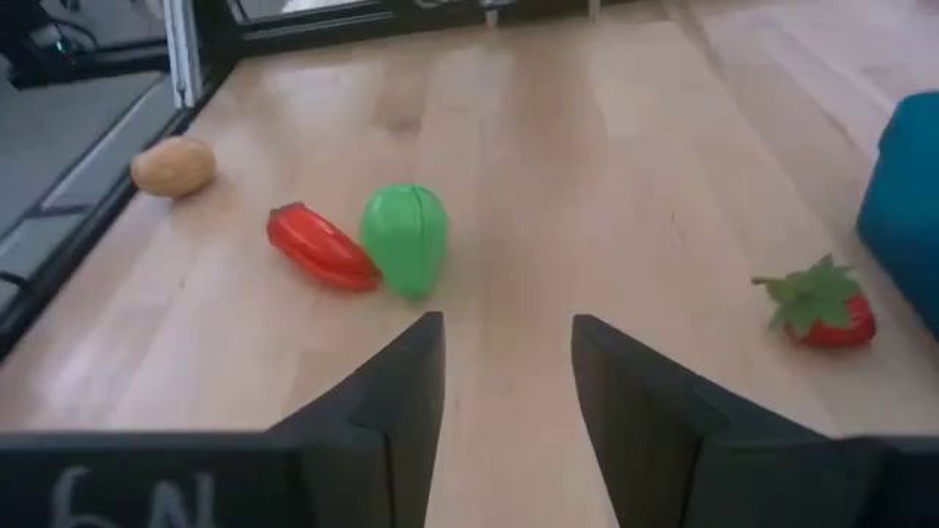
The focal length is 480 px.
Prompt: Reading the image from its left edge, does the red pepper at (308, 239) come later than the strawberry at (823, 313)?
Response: No.

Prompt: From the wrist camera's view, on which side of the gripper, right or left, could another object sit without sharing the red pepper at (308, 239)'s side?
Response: Right.

